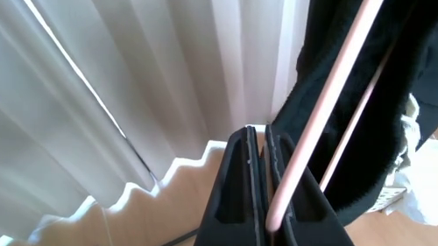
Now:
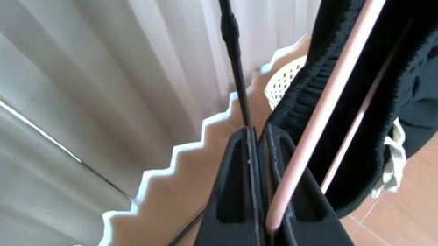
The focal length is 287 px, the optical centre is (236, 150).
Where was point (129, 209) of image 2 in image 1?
[150, 189]
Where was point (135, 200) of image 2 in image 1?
[159, 183]
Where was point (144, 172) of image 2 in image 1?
[175, 159]
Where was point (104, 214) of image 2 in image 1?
[127, 184]
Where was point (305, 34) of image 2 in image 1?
hidden
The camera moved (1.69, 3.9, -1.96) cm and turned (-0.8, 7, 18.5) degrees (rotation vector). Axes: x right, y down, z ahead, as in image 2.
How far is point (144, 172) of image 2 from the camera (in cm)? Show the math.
In image 1: (175, 159)
Lens distortion: small
With the camera's turn undone = (175, 159) rotated by (0.8, -7, -18.5) degrees = (144, 181)
Parallax in y = 181 - 172 = 9 px, too small to triangulate
Estimated depth ~ 134.0 cm
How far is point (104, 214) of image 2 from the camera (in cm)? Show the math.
In image 1: (127, 184)
Lens distortion: small
With the camera's turn undone = (127, 184) rotated by (0.8, -7, -18.5) degrees = (103, 222)
Parallax in y = 222 - 214 = 8 px, too small to triangulate
Estimated depth ~ 128.5 cm
